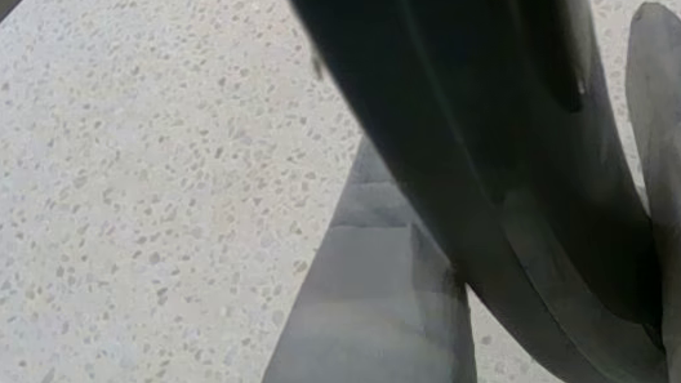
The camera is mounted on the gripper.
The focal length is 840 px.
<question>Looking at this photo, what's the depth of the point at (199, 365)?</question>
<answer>about 277 mm</answer>
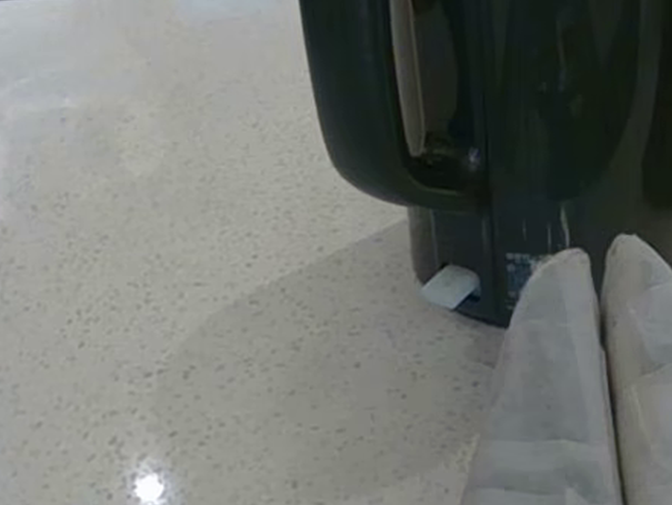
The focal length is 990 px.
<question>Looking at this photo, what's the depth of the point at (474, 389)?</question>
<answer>about 400 mm</answer>
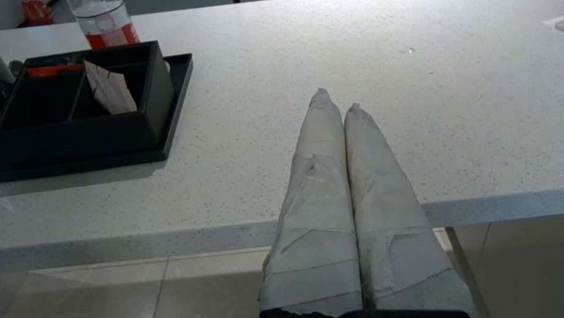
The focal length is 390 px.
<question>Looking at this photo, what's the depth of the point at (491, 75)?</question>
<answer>about 464 mm</answer>
